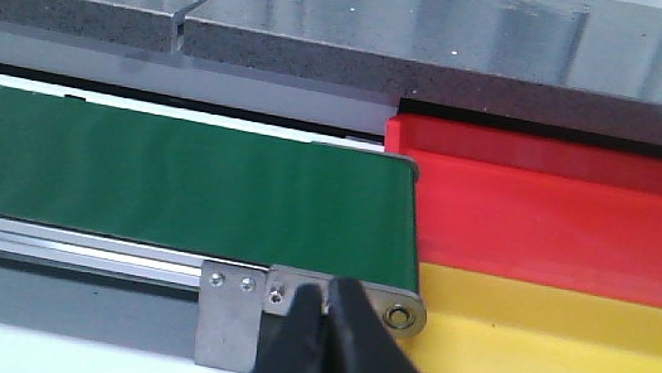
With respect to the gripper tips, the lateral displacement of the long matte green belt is 0.191m to the left.
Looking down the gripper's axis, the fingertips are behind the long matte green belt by 0.249m.
